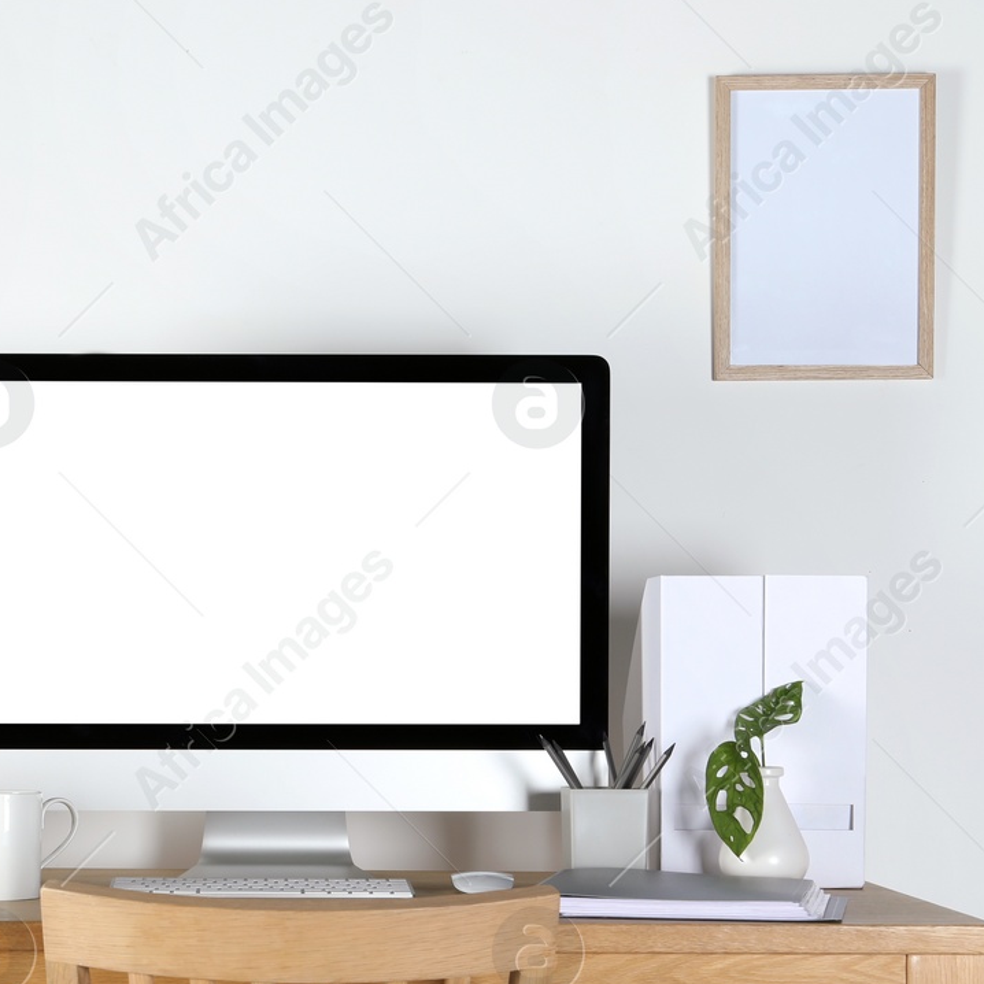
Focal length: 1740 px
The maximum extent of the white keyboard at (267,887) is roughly one foot.
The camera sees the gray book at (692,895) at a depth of five feet.
